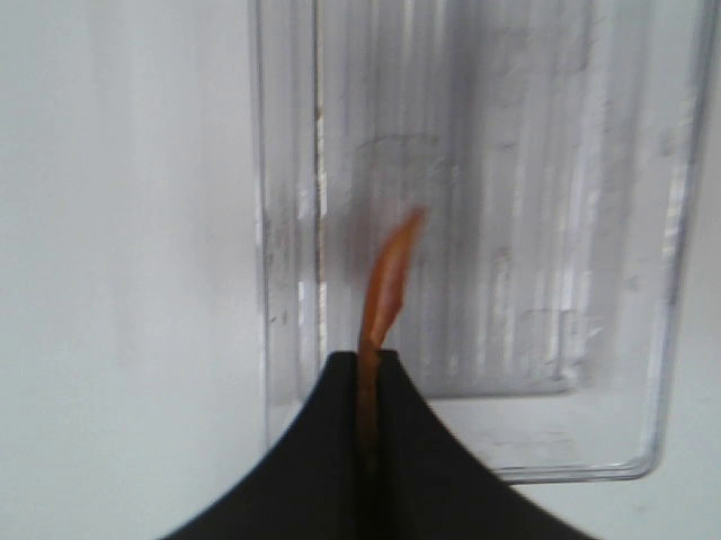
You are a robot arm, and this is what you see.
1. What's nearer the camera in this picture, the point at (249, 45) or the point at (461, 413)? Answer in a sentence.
The point at (249, 45) is nearer the lens.
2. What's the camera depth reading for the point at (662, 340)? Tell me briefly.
Close to 9.2in.
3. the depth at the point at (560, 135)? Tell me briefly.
Looks like 8.4in.
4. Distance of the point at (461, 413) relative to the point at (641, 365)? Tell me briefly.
Roughly 3.1in.
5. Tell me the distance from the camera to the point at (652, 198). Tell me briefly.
Close to 8.7in.
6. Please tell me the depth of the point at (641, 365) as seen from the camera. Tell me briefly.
Looks like 9.2in.
